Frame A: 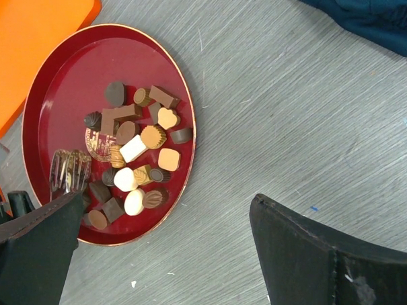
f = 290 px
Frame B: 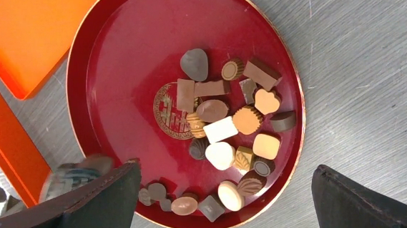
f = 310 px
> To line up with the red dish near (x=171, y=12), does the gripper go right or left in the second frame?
Left.
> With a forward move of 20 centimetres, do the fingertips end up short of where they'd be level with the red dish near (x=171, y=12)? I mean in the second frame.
Yep.
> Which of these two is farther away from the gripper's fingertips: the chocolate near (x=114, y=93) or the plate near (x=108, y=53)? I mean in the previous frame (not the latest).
The plate.
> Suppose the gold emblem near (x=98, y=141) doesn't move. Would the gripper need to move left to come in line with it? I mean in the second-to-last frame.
Yep.
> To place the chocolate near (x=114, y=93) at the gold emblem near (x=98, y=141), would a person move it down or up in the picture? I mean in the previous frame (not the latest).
Down.
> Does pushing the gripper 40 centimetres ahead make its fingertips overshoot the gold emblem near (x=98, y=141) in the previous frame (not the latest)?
Yep.
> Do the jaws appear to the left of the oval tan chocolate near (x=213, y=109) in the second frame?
Nope.
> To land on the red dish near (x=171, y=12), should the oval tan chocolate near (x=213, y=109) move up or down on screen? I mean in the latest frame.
Up.
